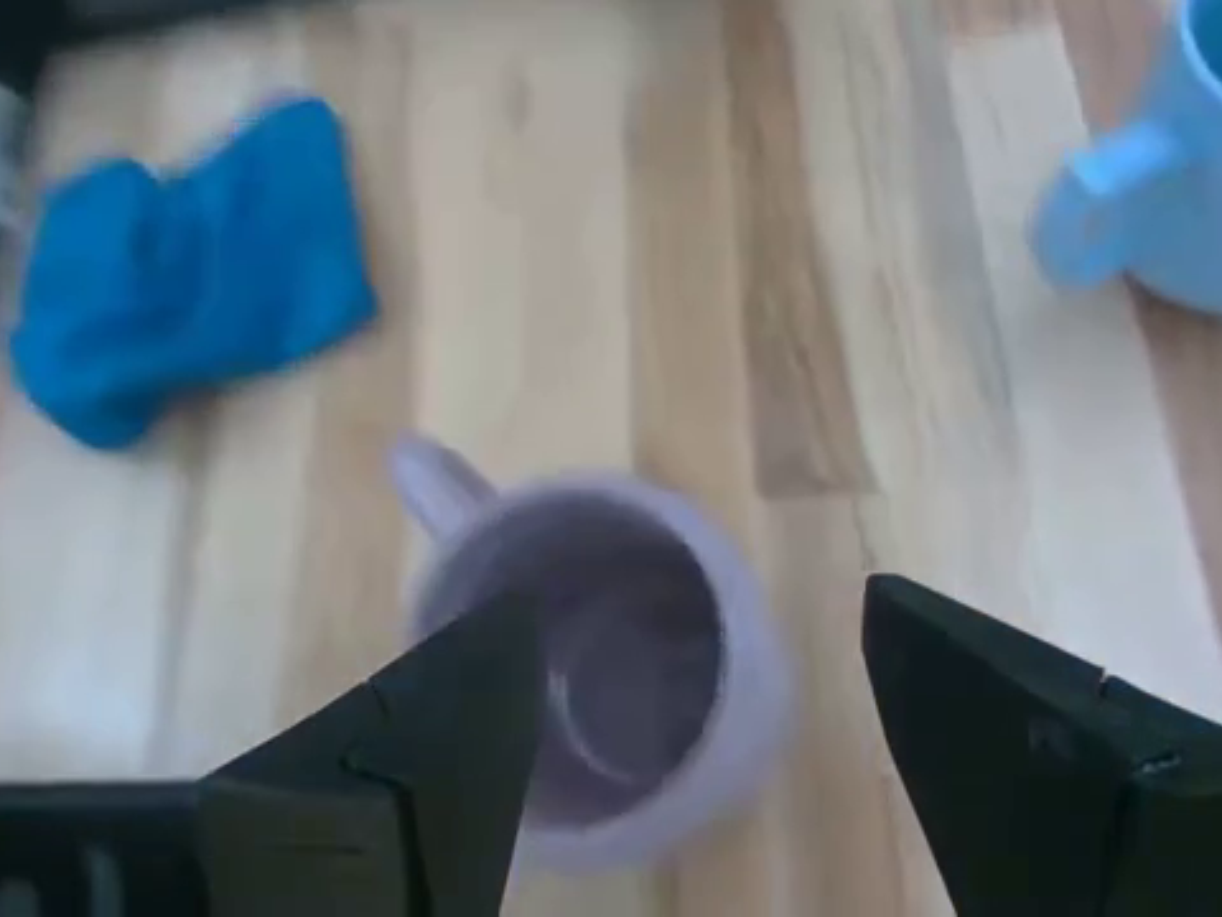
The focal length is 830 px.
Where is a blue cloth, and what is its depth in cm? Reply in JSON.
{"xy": [199, 284], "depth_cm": 34.0}
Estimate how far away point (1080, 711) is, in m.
0.066
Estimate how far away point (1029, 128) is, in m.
0.312
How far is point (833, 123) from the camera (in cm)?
33.2
